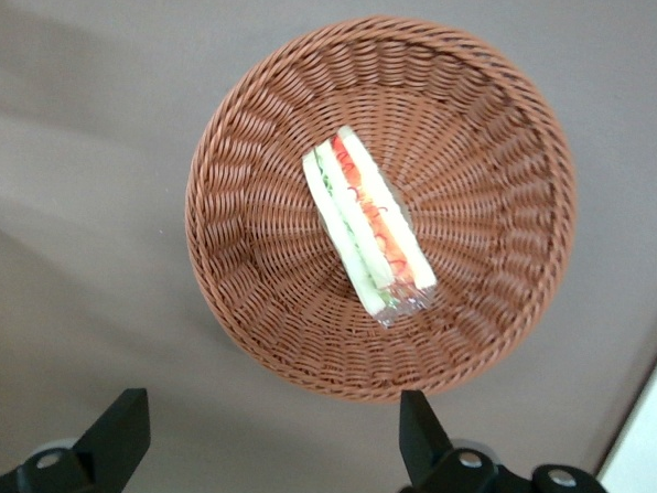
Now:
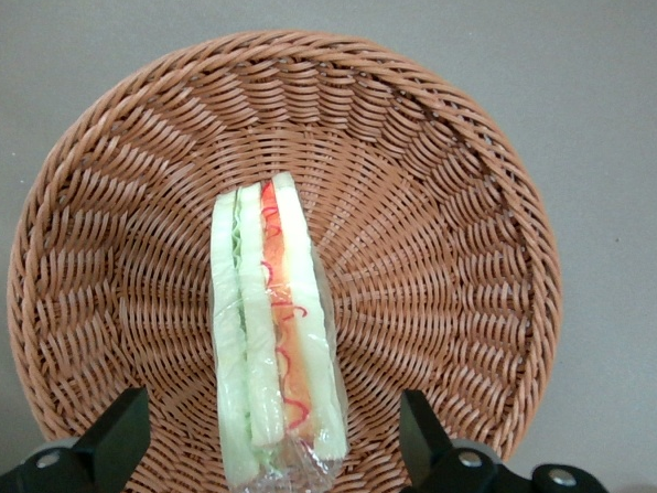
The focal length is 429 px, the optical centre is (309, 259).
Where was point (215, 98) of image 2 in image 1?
[283, 90]
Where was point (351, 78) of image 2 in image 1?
[372, 45]
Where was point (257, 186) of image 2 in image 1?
[327, 142]
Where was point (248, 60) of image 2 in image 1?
[300, 57]
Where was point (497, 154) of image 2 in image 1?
[492, 64]
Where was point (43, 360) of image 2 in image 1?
[223, 296]
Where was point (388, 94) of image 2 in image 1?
[401, 47]
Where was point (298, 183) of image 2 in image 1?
[355, 131]
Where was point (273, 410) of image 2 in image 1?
[385, 267]
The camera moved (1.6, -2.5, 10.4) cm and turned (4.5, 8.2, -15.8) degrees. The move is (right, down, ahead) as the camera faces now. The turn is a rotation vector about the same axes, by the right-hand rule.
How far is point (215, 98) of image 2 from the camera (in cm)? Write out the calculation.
Same point in image 1: (283, 90)
Lens distortion: small
With the camera's turn undone = (283, 90) rotated by (-4.5, -8.2, 15.8) degrees = (265, 117)
Disparity in x = 265 − 215 = 50 px
Pixels from centre = 265 − 309 = -44 px
Depth = (focal length × move right − pixels from centre × move ahead) ÷ disparity = (429 × 1.6 − (-44) × 10.4) ÷ 50 = (686.4 − (-457.6)) ÷ 50 = 1144 ÷ 50 = 22.9 cm
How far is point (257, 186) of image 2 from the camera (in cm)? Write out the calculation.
Same point in image 1: (327, 142)
Lens distortion: small
With the camera's turn undone = (327, 142) rotated by (-4.5, -8.2, 15.8) degrees = (293, 178)
Disparity in x = 293 − 257 = 36 px
Pixels from centre = 293 − 309 = -16 px
Depth = (focal length × move right − pixels from centre × move ahead) ÷ disparity = (429 × 1.6 − (-16) × 10.4) ÷ 36 = (686.4 − (-166.4)) ÷ 36 = 852.8 ÷ 36 = 23.7 cm
